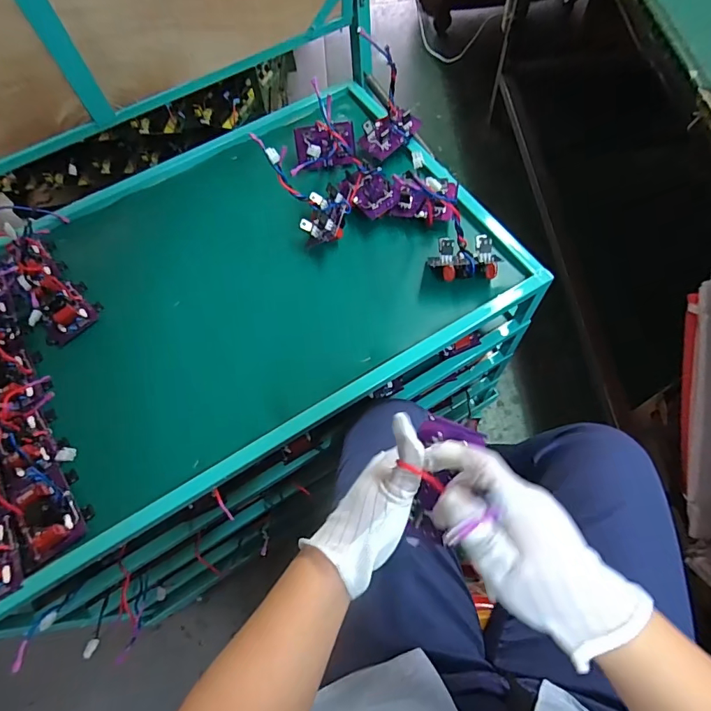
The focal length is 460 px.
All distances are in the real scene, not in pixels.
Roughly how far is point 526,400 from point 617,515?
2.389 feet

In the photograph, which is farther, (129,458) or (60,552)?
(129,458)

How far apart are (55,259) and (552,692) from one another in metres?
0.880

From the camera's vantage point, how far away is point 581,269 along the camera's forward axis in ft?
3.768

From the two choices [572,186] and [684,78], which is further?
[572,186]

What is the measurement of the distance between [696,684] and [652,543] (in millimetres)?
274

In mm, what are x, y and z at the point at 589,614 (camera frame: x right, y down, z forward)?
(139, 153, 270)

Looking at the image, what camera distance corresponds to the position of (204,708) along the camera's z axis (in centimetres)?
31.2

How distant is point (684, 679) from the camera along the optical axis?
269mm

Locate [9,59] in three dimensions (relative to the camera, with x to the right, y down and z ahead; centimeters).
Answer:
(-40.9, -35.1, 54.0)

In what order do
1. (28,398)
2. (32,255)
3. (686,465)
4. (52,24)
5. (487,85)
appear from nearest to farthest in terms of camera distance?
(52,24) < (28,398) < (32,255) < (686,465) < (487,85)

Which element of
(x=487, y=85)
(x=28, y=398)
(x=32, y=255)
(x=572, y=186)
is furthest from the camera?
(x=487, y=85)

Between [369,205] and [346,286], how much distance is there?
133mm

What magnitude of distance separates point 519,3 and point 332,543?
155.4 cm

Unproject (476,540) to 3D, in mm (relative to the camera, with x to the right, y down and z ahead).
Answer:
(75, 115, 284)

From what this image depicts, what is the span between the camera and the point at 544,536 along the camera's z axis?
0.292 metres

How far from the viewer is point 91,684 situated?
107.0 cm

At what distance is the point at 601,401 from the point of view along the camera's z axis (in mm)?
995

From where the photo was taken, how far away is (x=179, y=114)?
3.916ft

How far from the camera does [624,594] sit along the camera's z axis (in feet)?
0.944

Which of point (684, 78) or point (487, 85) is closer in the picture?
point (684, 78)

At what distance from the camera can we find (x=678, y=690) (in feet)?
0.875

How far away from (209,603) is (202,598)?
0.027 m
